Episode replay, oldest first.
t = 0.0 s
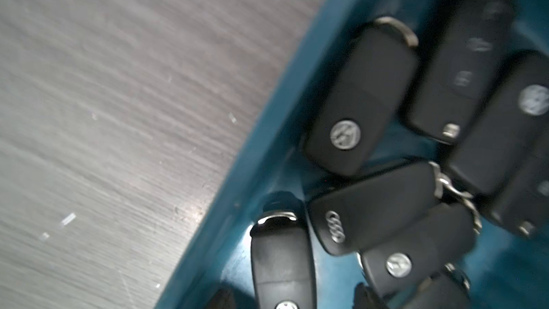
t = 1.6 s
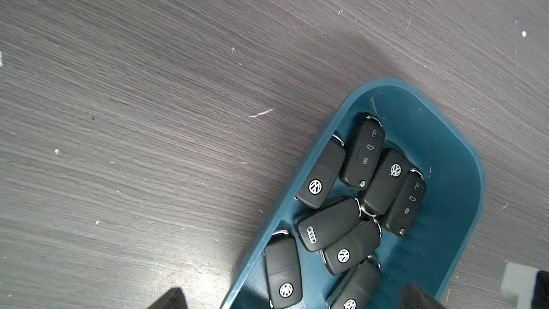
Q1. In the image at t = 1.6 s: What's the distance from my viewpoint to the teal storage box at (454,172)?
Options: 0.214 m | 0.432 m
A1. 0.214 m

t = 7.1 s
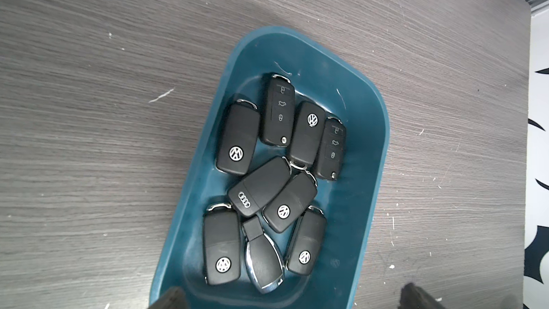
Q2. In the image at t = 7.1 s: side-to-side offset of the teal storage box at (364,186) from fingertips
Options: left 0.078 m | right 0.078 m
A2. right 0.078 m

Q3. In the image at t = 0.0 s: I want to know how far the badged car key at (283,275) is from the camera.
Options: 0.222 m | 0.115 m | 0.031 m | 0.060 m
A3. 0.115 m

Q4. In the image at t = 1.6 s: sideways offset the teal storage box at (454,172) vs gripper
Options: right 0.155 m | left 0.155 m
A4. right 0.155 m

